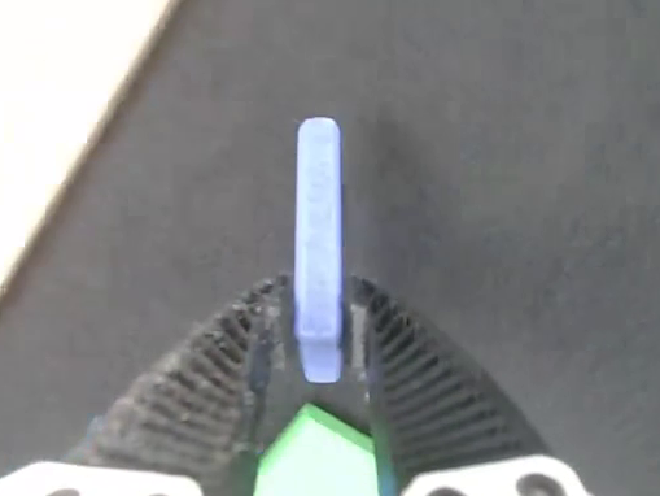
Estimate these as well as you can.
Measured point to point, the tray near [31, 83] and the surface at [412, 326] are 4.1 in apart.
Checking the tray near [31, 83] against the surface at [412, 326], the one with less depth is the surface at [412, 326].
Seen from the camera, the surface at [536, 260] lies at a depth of 6.7 in.
